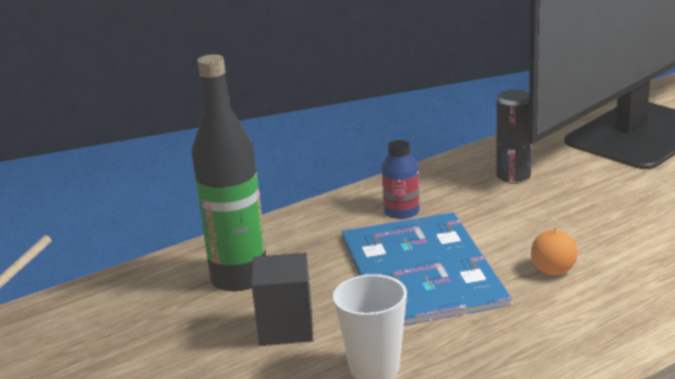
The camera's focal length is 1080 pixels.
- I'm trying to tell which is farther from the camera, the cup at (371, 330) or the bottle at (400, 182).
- the bottle
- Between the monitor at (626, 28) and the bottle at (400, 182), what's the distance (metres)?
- 0.42 m
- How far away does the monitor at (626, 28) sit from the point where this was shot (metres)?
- 1.60 m
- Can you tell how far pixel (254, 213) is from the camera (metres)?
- 1.37 m
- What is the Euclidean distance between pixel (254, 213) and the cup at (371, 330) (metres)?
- 0.28 m
